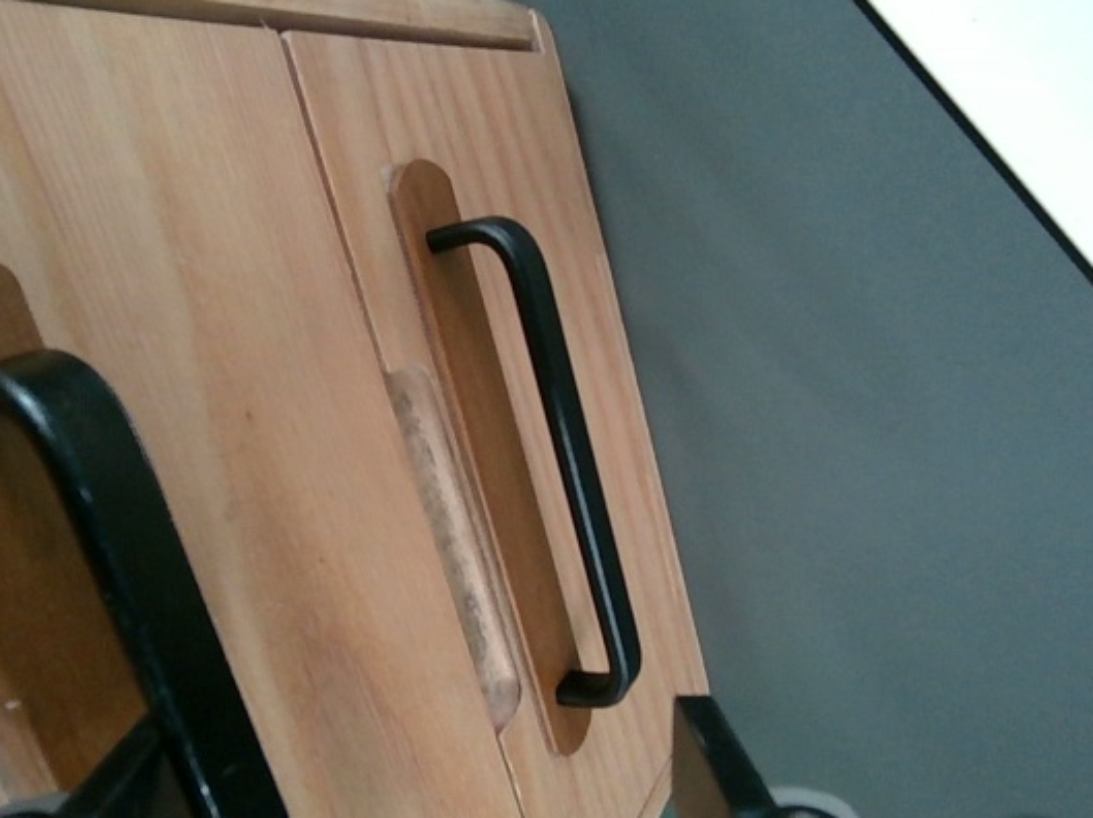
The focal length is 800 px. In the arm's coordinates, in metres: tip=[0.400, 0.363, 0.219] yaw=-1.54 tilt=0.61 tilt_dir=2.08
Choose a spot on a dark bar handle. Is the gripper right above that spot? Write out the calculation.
Dark bar handle: at (50, 393)
Spot straight below the gripper: (752, 373)
Offset right in the image ≈ -0.037 m
Offset up in the image ≈ 0.072 m (measured in the arm's xy plane; from this camera angle, the point appears below the landing spot)
Image right, in the arm's axes = (cos(yaw), sin(yaw)) = (cos(-1.54), sin(-1.54)) = (0.031, -1.000)
Image up, in the arm's axes = (-sin(yaw), cos(yaw)) = (1.000, 0.031)
Move = offset right × image right + offset up × image up = -0.037 × (0.031, -1.000) + 0.072 × (1.000, 0.031) = (0.071, 0.039) m
Target = tip + move = (0.400, 0.363) + (0.071, 0.039) = (0.471, 0.402) m
Distance to move = √(0.071² + 0.039²) = 0.081 m
Lined up (within 0.02 m)? 0.081 ≥ 0.02, so no
